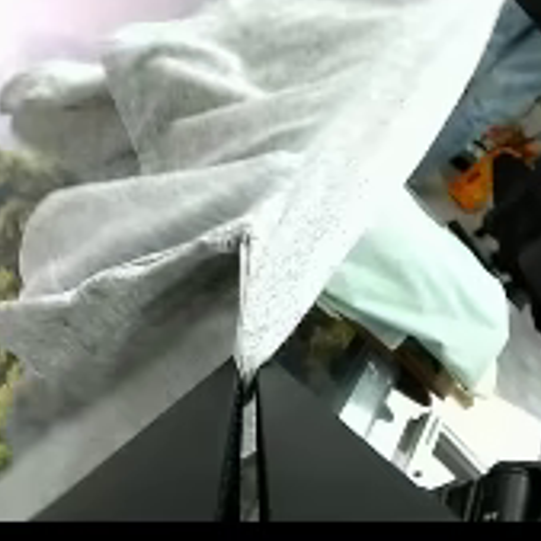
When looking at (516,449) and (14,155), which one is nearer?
(14,155)

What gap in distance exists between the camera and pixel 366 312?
0.882m

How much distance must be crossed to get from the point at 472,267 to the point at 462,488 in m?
0.306

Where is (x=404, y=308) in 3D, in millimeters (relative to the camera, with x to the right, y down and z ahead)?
(153, 44, 886)

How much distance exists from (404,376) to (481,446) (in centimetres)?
13.2

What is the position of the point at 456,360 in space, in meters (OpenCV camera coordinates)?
(0.214, 0.103, 0.895)

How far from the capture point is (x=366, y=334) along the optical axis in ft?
3.060

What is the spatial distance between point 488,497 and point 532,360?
1.573 feet

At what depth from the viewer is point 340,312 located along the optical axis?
0.897 metres

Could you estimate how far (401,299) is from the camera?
88.7 centimetres

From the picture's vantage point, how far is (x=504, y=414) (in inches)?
40.28

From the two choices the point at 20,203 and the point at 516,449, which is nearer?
the point at 20,203

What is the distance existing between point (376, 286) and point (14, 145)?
0.420 metres

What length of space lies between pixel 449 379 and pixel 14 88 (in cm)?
60.5

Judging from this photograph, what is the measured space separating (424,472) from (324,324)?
0.647ft

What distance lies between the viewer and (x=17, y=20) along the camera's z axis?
809 millimetres

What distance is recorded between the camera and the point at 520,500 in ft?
2.244

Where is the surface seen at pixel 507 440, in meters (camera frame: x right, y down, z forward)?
(0.305, 0.219, 1.003)

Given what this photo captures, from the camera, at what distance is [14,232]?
0.675 meters

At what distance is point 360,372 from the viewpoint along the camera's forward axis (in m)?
0.896
